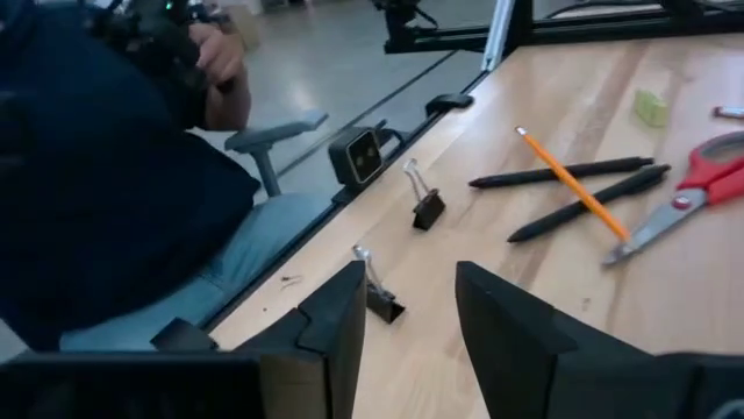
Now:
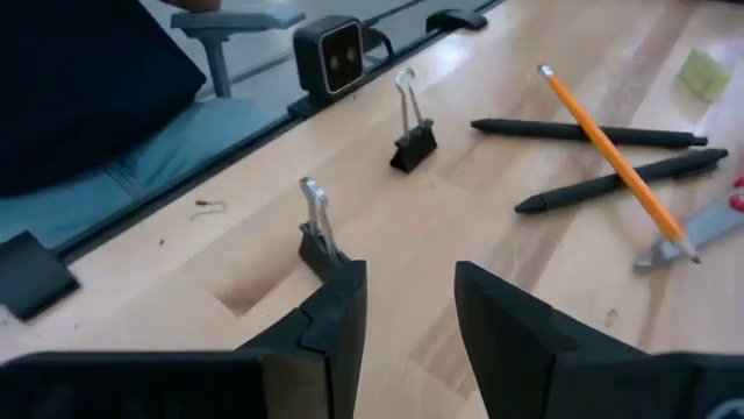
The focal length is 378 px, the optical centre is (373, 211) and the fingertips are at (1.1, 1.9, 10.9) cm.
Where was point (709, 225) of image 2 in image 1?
[658, 223]
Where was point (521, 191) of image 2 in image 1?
[512, 226]
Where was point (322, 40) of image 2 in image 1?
[348, 148]
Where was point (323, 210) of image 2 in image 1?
[369, 264]
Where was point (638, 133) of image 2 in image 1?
[598, 165]
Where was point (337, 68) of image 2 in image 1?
[362, 164]
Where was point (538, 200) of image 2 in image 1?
[524, 231]
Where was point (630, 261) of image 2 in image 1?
[599, 261]
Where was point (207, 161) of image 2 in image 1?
[282, 248]
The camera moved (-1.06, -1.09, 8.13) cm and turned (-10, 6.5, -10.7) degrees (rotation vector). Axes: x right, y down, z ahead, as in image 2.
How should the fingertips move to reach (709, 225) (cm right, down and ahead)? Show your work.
Same point in image 1: (658, 223)
Lens distortion: small
Corrected for the turn = (658, 223) rotated by (10, -6.5, 10.7) degrees = (595, 204)
Parallax in x = 595 - 709 = -114 px
Pixels from centre = 595 - 373 = 222 px
Depth = (focal length · move right - pixels from centre · move ahead) / parallax = (378 · (-1.06) - 222 · 8.13) / (-114) = (-400.68 - 1804.86) / (-114) = -2205.54 / (-114) = 19.3 cm
Right of the camera ≈ 17.4 cm
Down from the camera ≈ 0.7 cm
From the fingertips = (right, down, depth) - fingertips = (17.4, 0.7, 19.3) - (1.1, 1.9, 10.9) = (16.3, -1.2, 8.4) cm
Would the fingertips close on that exact spot? no
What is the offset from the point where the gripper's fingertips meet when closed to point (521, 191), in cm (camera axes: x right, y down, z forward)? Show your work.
Same point in image 1: (512, 226)
Lens distortion: small
Corrected for the turn = (512, 226) rotated by (10, -6.5, 10.7) degrees = (467, 182)
Parallax in x = 467 - 521 = -54 px
Pixels from centre = 467 - 373 = 94 px
Depth = (focal length · move right - pixels from centre · move ahead) / parallax = (378 · (-1.06) - 94 · 8.13) / (-54) = (-400.68 - 764.22) / (-54) = -1164.9 / (-54) = 21.6 cm
Right of the camera = (x - centre x) · depth / focal length = (521 - 373) · 21.6 / 378 = 8.5 cm
Down from the camera = (y - centre y) · depth / focal length = (191 - 211) · 21.6 / 378 = -1.1 cm
From the fingertips = (right, down, depth) - fingertips = (8.5, -1.1, 21.6) - (1.1, 1.9, 10.9) = (7.4, -3.0, 10.7) cm
Would the fingertips close on that exact spot? no
